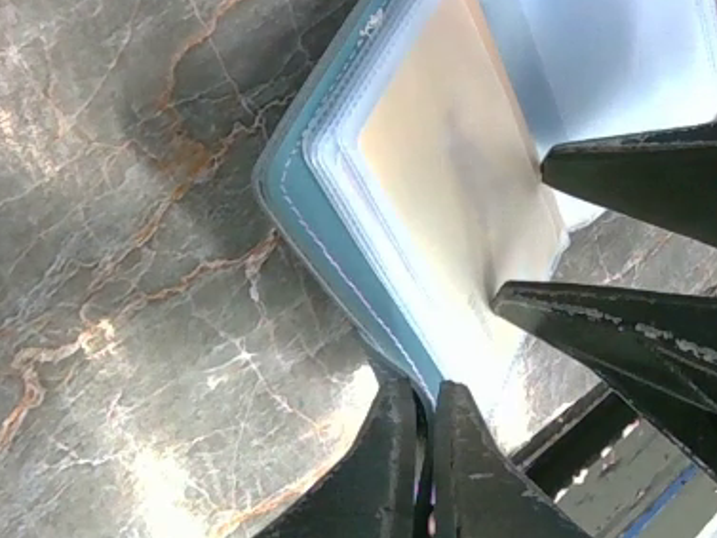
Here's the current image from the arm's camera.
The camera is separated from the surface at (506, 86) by 19.4 centimeters.
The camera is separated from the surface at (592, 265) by 26.5 centimeters.
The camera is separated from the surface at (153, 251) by 16.1 centimeters.
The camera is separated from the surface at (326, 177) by 14.5 centimeters.
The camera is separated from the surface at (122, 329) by 16.2 centimeters.
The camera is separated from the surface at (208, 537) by 19.2 centimeters.
